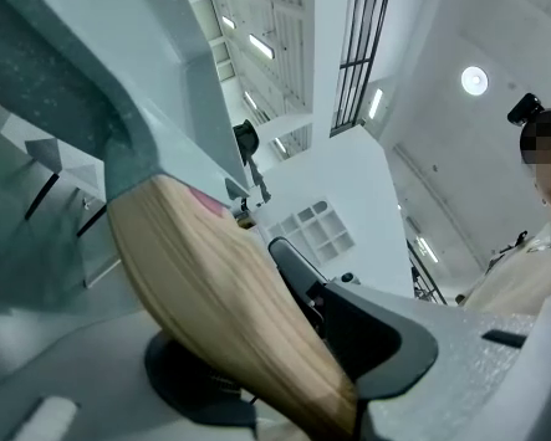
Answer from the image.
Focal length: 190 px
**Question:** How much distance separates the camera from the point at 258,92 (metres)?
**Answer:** 5.224

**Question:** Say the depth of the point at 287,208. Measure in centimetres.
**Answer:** 317.2

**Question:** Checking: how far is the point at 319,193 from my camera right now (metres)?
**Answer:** 3.199

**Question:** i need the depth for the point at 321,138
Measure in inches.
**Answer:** 134.2

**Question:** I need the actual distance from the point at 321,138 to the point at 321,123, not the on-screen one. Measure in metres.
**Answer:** 0.409

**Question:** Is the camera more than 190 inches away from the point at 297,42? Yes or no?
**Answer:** No

